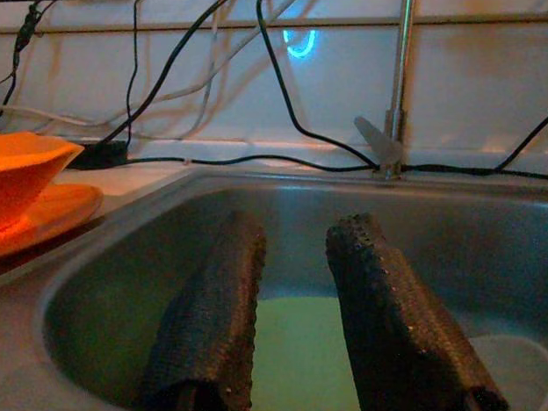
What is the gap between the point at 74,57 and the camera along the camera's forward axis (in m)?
0.547

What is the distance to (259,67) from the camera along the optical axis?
1.663 feet

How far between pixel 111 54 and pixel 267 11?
10.02 inches

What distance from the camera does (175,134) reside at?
0.562 m

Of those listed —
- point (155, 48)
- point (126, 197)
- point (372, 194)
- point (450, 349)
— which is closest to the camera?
point (450, 349)

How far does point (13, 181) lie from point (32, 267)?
0.184 ft

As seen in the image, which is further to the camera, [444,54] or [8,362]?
[444,54]

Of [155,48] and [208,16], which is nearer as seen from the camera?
[208,16]

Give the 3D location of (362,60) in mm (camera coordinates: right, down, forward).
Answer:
(120, -199, 473)

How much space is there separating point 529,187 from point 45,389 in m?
0.497

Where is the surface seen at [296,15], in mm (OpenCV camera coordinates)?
(29, -253, 459)

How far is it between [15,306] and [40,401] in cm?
7.4

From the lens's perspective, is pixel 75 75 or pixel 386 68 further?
pixel 75 75

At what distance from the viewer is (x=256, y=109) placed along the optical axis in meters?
0.528

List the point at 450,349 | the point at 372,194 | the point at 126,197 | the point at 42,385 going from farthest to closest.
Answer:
the point at 372,194 → the point at 126,197 → the point at 42,385 → the point at 450,349

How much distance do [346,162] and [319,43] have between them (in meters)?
0.169

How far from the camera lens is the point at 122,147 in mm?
545

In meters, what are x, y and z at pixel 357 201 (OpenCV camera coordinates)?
(0.104, -0.005, 0.437)

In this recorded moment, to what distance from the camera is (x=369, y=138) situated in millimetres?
430

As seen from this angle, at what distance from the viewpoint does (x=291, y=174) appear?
1.533 feet

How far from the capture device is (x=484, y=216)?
405mm

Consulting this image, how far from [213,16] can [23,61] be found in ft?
1.127

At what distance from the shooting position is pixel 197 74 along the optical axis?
1.709ft
